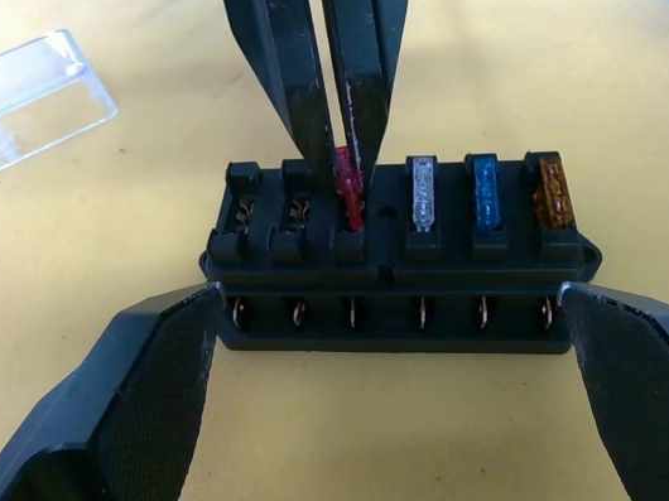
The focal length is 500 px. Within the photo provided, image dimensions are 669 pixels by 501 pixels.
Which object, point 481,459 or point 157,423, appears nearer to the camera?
point 157,423

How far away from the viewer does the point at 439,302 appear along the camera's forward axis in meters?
0.115

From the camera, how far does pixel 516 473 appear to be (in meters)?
0.098

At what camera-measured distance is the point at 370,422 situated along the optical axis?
115mm

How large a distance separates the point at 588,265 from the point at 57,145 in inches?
7.24

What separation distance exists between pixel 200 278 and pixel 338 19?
0.083m

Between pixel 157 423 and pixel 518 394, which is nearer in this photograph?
pixel 157 423

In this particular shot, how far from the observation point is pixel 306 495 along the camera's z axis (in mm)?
105

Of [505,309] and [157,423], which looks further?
[505,309]

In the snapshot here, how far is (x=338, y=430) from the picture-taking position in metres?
0.114

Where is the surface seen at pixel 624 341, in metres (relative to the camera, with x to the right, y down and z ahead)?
(0.046, 0.014, 0.076)

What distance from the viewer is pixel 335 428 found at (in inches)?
4.51

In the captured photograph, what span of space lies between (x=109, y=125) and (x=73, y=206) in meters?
0.039

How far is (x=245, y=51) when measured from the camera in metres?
0.095

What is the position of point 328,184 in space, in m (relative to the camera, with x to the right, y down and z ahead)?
(-0.001, -0.016, 0.118)

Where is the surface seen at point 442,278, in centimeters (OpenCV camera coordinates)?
(2.4, 0.6, 11.0)

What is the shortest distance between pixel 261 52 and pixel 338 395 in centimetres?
7.8

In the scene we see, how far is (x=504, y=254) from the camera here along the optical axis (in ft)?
0.348

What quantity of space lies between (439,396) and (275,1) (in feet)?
0.298

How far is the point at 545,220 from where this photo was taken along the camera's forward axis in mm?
109
